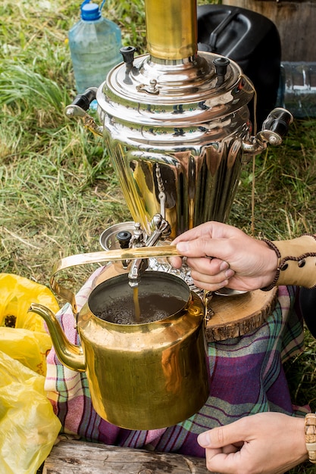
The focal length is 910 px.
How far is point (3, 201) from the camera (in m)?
2.59
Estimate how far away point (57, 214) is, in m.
2.54
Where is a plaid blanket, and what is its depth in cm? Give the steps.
Location: (227, 394)
Edges: (54, 410), (302, 348)
Apparent size = √((302 - 54)² + (410 - 348)²) = 256 px
Actual size ≈ 46.8 cm
Distance = focal length × actual size / apparent size = 910 × 46.8 / 256 = 166.4 cm
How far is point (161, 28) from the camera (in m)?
1.51
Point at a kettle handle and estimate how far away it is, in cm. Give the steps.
Location: (104, 259)
Edges: (50, 282), (174, 245)
Apparent size = √((174 - 50)² + (282 - 245)²) = 129 px
Actual size ≈ 18.7 cm
Distance = focal length × actual size / apparent size = 910 × 18.7 / 129 = 131.9 cm
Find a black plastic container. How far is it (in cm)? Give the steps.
Location: (244, 48)
Edges: (214, 4), (276, 100)
Apparent size = √((276 - 214)² + (100 - 4)²) = 114 px
Actual size ≈ 32.5 cm
Distance = focal length × actual size / apparent size = 910 × 32.5 / 114 = 259.4 cm
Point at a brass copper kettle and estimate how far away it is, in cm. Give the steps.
Location: (136, 349)
Edges: (77, 257), (183, 419)
Apparent size = √((183 - 77)² + (419 - 257)²) = 194 px
Actual size ≈ 28.8 cm
Distance = focal length × actual size / apparent size = 910 × 28.8 / 194 = 135.1 cm
